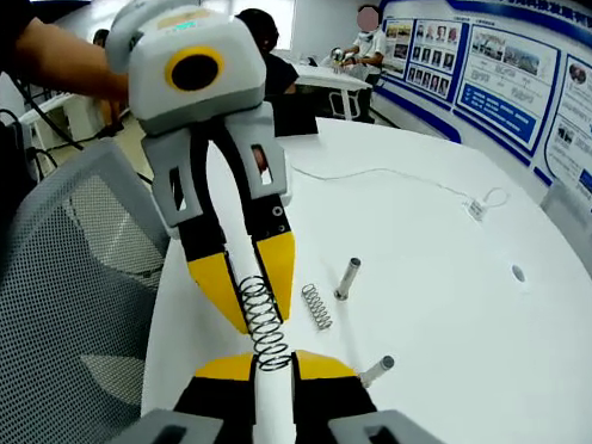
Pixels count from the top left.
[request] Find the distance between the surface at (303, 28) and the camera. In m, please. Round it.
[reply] 3.48
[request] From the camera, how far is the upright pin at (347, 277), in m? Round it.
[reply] 0.25
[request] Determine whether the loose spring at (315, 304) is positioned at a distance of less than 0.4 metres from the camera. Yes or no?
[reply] yes
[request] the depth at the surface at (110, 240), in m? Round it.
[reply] 0.24
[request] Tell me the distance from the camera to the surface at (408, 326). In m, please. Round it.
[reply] 0.25
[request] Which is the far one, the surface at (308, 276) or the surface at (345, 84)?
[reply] surface at (345, 84)
